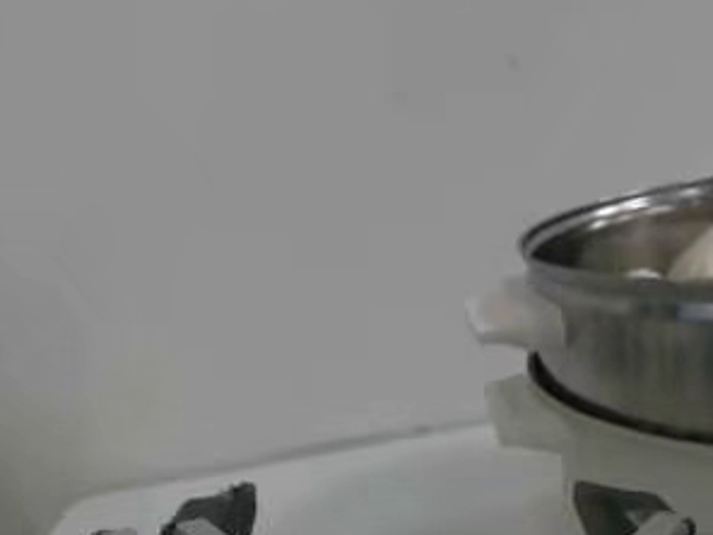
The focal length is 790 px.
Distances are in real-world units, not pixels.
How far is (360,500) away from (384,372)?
0.449ft

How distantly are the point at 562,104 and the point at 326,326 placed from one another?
289 mm

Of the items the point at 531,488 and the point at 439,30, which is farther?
the point at 439,30

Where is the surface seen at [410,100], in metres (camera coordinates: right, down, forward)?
(0.047, -0.144, 0.694)

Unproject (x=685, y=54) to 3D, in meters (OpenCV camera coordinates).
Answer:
(0.287, -0.185, 0.692)

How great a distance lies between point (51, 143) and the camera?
692 mm

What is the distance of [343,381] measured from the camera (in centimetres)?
74.3

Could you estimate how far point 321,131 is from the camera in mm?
697

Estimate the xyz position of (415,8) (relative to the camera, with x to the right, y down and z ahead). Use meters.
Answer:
(0.050, -0.217, 0.678)

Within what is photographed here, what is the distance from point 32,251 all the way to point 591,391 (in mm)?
523

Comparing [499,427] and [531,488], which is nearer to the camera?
[499,427]

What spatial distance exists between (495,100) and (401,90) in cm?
8.3

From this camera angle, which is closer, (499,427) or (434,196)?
(499,427)

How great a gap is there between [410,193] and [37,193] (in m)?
0.327

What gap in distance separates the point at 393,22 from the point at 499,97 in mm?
111

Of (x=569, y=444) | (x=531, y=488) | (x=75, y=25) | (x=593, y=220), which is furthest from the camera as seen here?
(x=75, y=25)

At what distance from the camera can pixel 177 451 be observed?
0.751 meters

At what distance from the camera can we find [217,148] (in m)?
0.697

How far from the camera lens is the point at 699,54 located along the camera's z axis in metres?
0.693

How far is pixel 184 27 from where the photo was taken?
0.677 metres

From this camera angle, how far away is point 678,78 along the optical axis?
696 millimetres

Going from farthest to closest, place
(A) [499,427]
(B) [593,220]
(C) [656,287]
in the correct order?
(B) [593,220] → (A) [499,427] → (C) [656,287]

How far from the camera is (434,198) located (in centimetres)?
71.2
